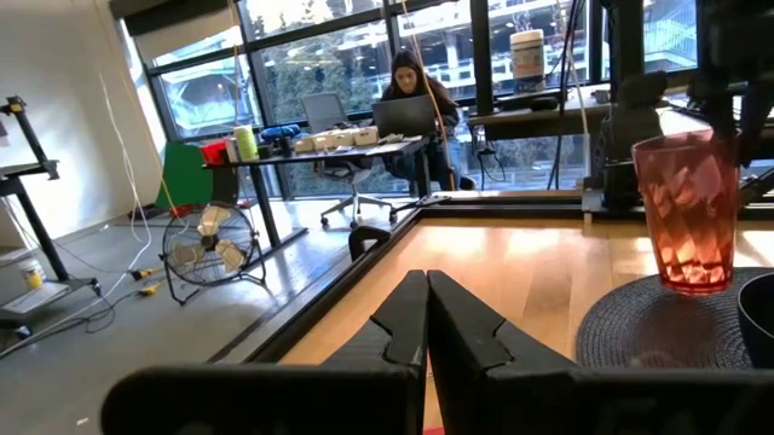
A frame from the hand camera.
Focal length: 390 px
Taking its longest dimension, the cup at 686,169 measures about 17 centimetres.
